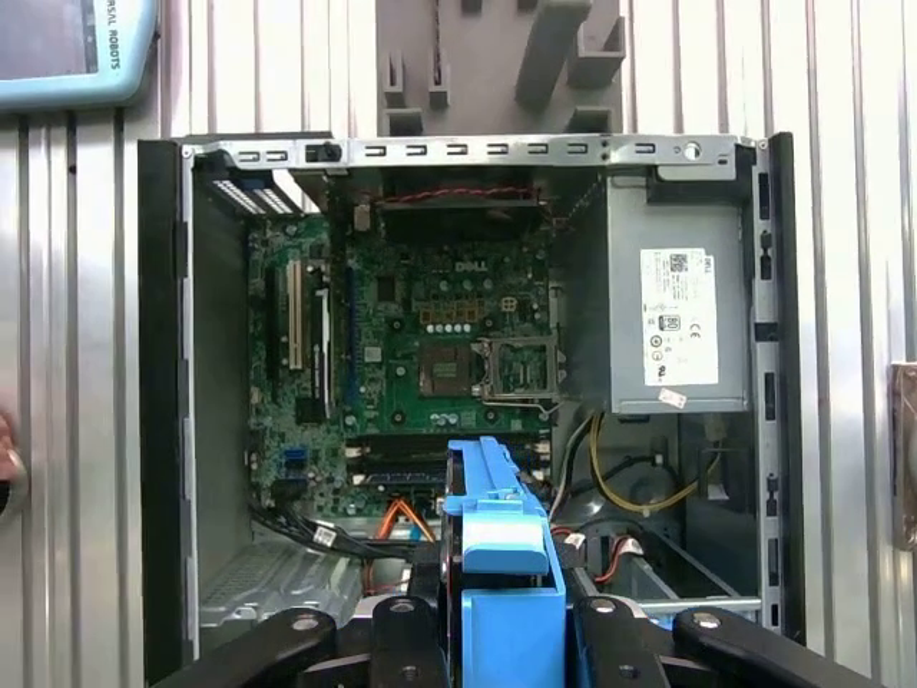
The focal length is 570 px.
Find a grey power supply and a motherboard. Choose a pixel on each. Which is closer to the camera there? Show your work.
Grey power supply: pixel (675, 316), depth ≈ 32.3 cm
Motherboard: pixel (429, 346), depth ≈ 45.9 cm
Comparison: 32.3 < 45.9
Closer: grey power supply
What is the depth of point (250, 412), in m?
0.457
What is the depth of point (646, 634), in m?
0.114
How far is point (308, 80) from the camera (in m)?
0.484
